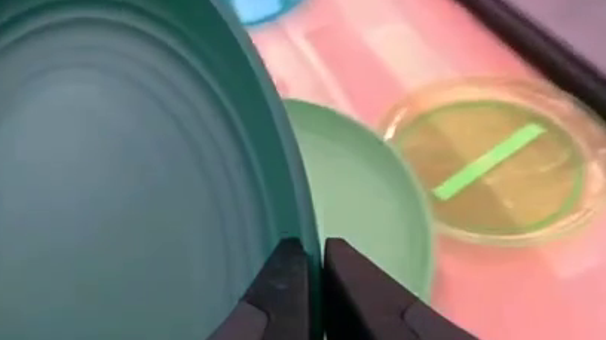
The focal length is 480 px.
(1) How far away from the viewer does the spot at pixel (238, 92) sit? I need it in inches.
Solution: 5.1 in
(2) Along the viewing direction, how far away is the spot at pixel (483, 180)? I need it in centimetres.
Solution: 34.1 cm
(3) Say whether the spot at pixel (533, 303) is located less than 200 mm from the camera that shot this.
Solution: no
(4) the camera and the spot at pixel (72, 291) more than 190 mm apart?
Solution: no
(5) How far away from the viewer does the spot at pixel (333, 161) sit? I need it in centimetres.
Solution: 34.3 cm
